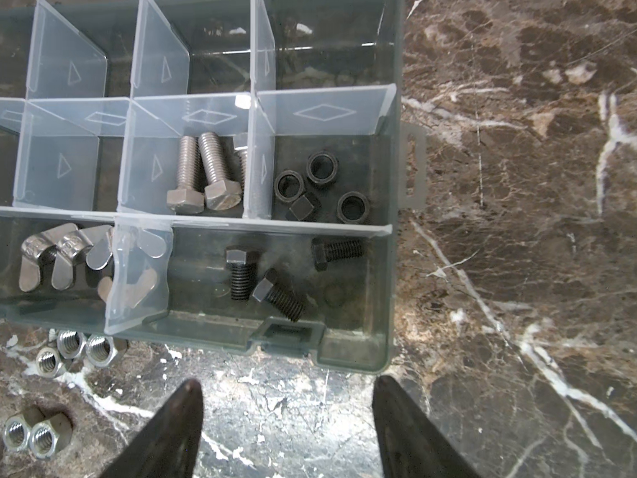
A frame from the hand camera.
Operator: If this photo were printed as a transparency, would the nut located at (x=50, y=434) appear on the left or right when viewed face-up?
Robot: left
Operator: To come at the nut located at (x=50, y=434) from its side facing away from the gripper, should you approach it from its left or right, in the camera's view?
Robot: left
